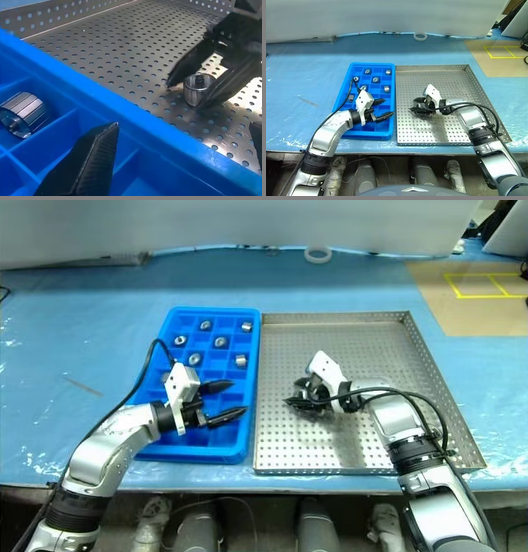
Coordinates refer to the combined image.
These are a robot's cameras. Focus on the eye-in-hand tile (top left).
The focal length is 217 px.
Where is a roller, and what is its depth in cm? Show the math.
Position in the image: (200, 87)
Opposite edges: (186, 101), (203, 74)
Apparent size = √((203 - 186)² + (101 - 74)²) = 32 px
Real size ≈ 3.6 cm
Distance = focal length × real size / apparent size = 217 × 3.6 / 32 = 24.4 cm
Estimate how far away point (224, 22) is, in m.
0.223
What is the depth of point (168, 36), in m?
0.375
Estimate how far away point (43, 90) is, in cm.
18.2
